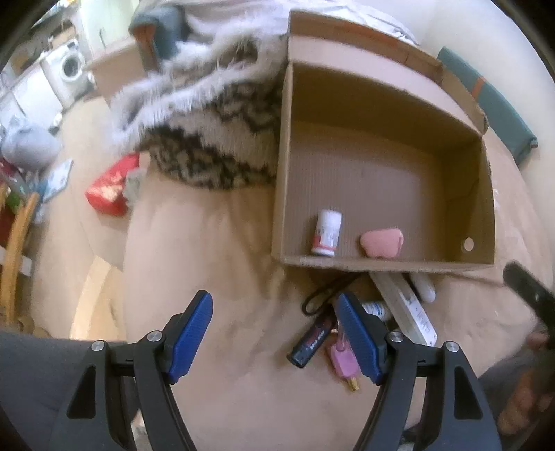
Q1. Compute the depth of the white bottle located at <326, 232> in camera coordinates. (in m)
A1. 0.218 metres.

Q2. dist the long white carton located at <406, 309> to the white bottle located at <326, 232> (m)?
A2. 0.118 metres.

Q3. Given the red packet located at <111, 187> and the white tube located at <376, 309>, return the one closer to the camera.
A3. The white tube.

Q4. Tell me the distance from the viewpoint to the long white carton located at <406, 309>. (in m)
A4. 0.177 metres.

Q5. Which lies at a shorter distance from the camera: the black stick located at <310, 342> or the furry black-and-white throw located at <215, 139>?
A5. The black stick.

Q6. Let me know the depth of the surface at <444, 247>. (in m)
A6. 0.250 metres.

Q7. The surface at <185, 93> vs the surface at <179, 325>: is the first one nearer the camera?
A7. No.

